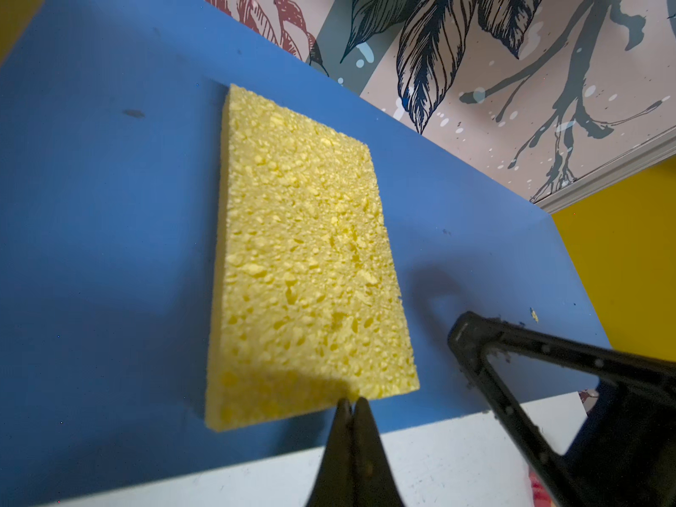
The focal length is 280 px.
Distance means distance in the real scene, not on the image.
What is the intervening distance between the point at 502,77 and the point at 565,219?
8.25 inches

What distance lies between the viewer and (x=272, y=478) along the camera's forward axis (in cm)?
21.4

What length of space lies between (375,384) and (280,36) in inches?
14.27

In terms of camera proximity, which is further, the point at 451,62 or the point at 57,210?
the point at 451,62

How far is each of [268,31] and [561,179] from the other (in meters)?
0.662

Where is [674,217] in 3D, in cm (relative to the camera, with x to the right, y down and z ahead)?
(35.7, -3.5, 28.4)

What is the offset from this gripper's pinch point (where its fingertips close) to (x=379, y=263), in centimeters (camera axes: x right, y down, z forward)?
(1.4, -4.5, 3.0)

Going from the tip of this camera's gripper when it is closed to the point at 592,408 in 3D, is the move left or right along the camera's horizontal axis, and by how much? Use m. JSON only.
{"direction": "right", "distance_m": 0.097}

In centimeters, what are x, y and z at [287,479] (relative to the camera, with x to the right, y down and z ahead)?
(-3.7, 15.8, 21.8)

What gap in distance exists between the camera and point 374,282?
12.1 centimetres

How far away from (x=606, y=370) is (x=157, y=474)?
0.464 ft

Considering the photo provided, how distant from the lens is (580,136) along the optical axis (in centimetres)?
51.0

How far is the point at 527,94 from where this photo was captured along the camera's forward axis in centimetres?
42.7

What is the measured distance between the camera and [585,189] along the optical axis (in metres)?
0.616

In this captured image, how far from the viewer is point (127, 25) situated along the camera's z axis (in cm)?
12.1

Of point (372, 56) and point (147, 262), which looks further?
point (372, 56)

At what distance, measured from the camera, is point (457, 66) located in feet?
1.247

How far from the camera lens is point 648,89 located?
1.420ft

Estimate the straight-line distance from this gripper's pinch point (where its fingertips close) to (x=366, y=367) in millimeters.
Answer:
14

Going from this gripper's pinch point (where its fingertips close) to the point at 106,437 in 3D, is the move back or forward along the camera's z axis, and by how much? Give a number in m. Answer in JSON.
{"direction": "back", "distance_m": 0.023}

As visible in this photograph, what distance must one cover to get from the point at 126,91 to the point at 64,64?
0.058ft

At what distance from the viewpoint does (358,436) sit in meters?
0.076

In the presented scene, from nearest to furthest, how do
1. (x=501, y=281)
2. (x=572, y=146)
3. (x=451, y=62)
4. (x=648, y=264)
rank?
1. (x=501, y=281)
2. (x=648, y=264)
3. (x=451, y=62)
4. (x=572, y=146)

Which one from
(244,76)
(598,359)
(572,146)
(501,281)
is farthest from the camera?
(572,146)

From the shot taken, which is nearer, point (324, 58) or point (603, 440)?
point (603, 440)

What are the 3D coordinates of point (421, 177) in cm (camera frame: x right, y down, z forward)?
(6.4, -5.5, 21.3)

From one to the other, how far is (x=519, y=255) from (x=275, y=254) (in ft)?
0.827
